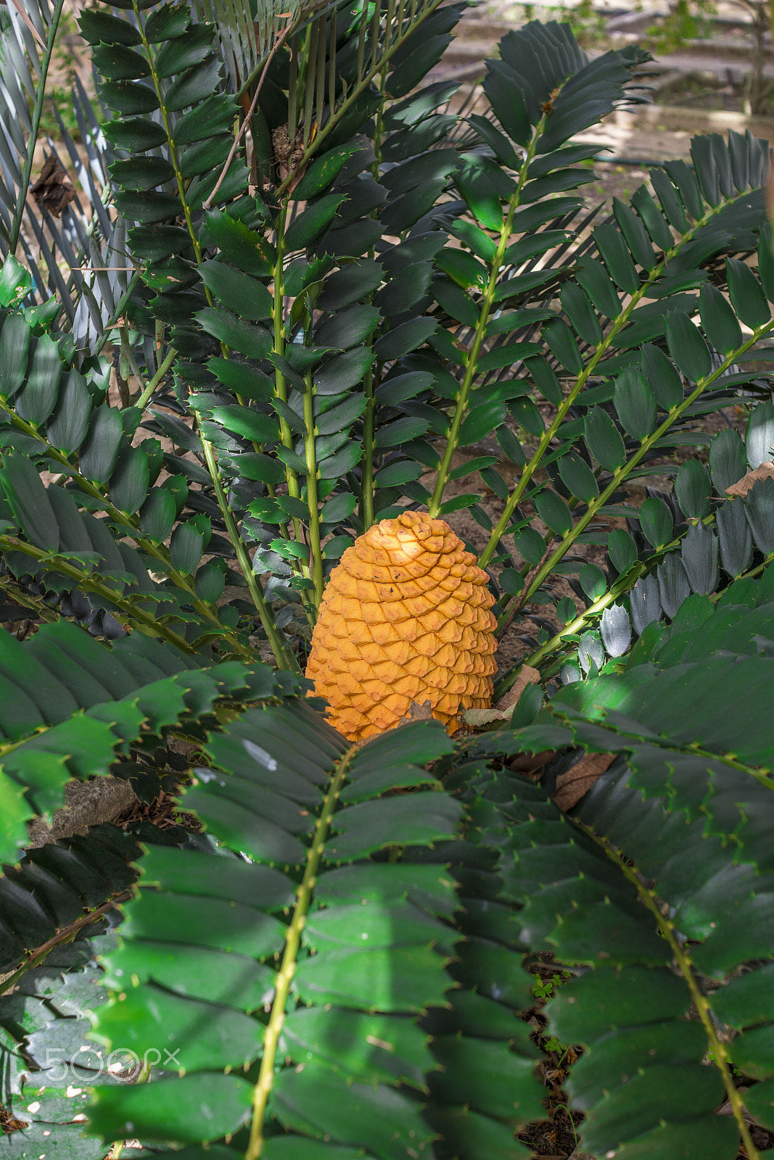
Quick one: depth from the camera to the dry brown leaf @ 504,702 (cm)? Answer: Roughly 149.9cm.
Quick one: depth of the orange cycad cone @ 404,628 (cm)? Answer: Roughly 134.3cm.
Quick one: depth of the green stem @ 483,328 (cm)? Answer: Roughly 158.9cm.
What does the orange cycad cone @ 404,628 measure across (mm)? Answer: About 253mm across.
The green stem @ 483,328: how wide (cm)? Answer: Around 1.3cm, I'd say.
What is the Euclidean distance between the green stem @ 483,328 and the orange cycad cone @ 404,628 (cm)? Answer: approx 55.9cm
